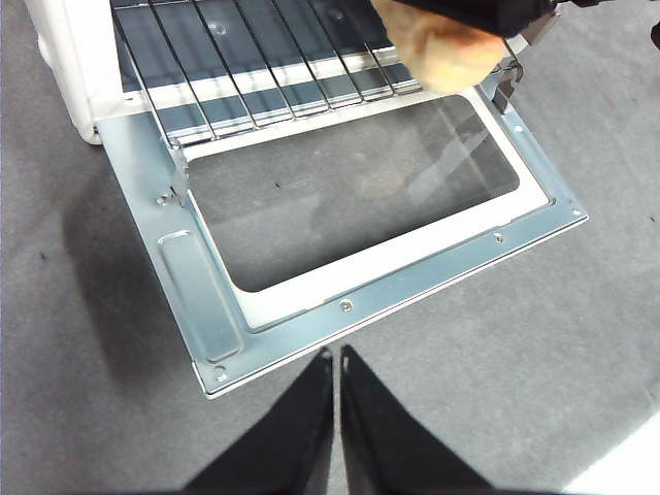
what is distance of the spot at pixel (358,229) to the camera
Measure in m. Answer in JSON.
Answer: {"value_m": 0.332}
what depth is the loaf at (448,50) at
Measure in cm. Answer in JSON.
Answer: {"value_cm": 24.6}
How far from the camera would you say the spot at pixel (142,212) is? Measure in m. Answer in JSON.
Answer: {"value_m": 0.248}
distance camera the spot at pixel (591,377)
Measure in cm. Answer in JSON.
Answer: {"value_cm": 34.0}
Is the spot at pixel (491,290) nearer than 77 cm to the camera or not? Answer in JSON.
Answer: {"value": true}
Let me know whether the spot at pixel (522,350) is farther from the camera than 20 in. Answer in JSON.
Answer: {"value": false}
